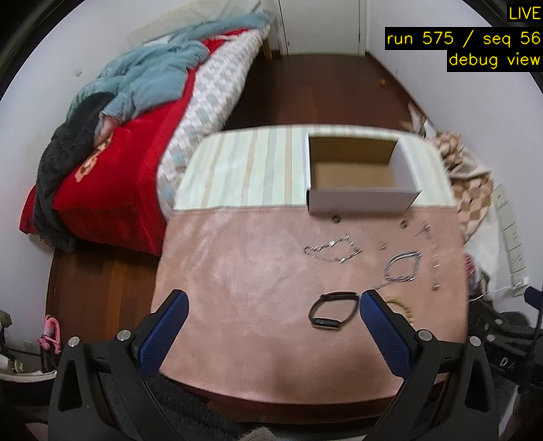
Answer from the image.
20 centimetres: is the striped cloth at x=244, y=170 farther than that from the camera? yes
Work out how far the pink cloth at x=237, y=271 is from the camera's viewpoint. ~32.1 centimetres
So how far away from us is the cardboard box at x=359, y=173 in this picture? ~36.2 centimetres
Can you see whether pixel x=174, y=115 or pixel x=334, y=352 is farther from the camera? pixel x=174, y=115
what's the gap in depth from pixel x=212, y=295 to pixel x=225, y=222 ~5.1 centimetres
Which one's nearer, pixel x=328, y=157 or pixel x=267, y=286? pixel x=267, y=286
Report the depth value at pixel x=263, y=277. ~31.2 centimetres
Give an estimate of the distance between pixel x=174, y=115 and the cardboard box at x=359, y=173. ~50.6 centimetres
